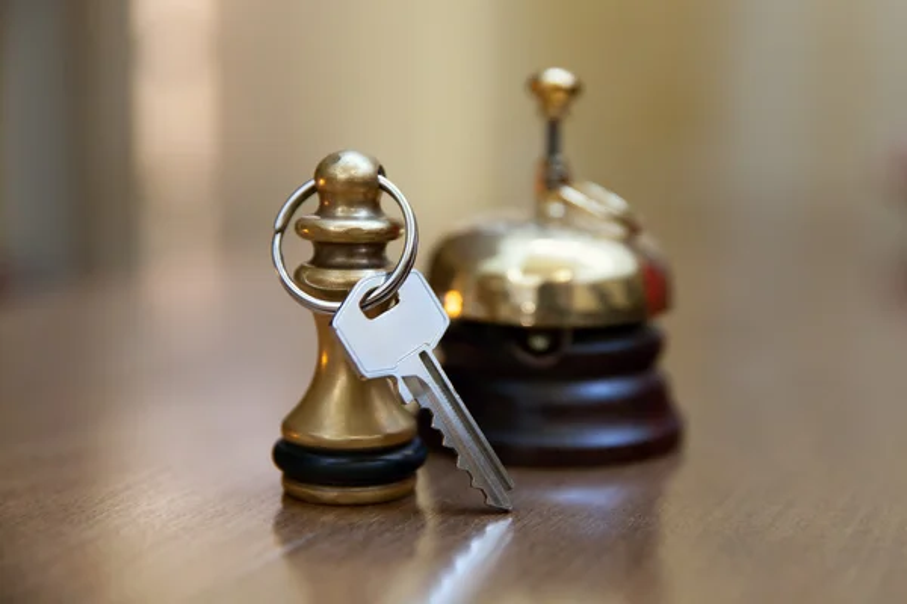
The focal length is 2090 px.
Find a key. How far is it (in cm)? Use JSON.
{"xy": [419, 370], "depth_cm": 46.6}
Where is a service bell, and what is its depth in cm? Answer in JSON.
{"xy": [560, 319], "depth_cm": 52.4}
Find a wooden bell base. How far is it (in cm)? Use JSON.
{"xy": [563, 391], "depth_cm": 53.1}
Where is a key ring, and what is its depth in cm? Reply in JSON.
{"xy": [389, 278], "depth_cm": 46.1}
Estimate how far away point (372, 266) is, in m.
0.473
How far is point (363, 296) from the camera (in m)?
0.460
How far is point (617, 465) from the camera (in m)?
0.533
